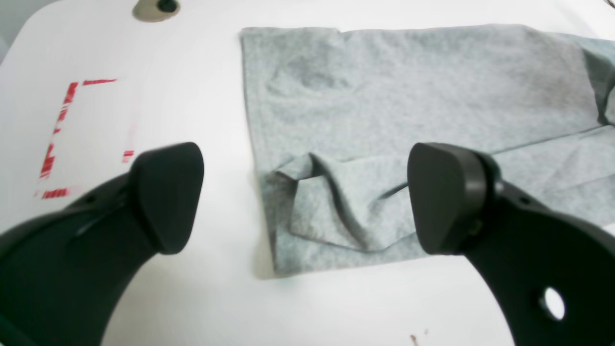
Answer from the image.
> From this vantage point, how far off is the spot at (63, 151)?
25.8 centimeters
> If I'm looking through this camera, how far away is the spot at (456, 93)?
30.7 centimeters
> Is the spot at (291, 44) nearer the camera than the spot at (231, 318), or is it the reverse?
the spot at (231, 318)
